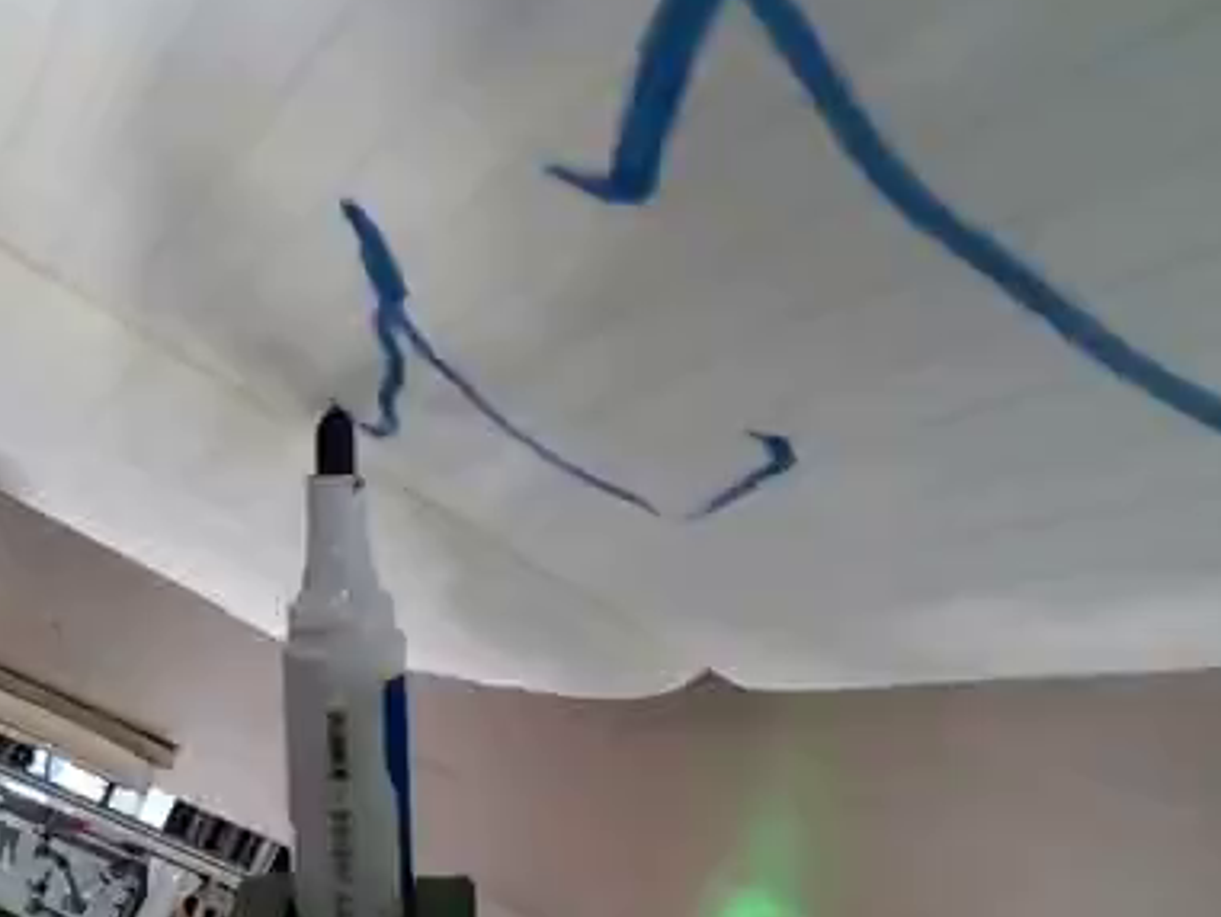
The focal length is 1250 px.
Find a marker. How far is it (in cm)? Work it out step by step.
Position in the image: (347, 655)
Opposite edges: (296, 833), (408, 830)
Size in pixels = √((408 - 296)² + (833 - 830)²) = 112 px
Real size ≈ 1.3 cm
Distance = focal length × real size / size in pixels = 1250 × 1.3 / 112 = 14.5 cm
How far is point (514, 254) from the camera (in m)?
0.10
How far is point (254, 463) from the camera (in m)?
0.18
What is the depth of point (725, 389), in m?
0.11
